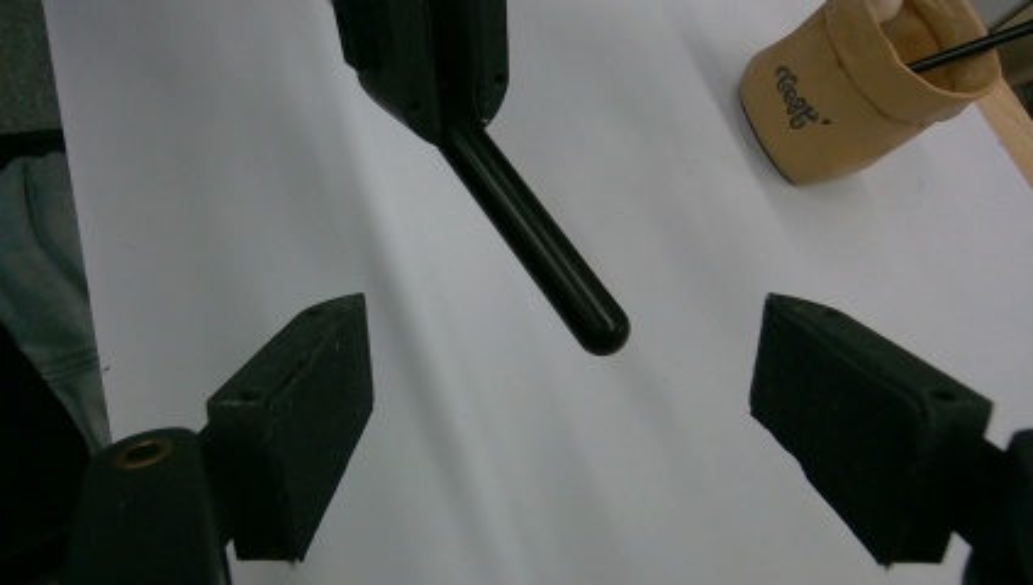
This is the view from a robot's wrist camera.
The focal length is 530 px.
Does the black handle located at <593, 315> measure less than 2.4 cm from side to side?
yes

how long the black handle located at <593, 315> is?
I'd put the black handle located at <593, 315> at 6.8 cm.

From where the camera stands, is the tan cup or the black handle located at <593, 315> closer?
The black handle sits closer.

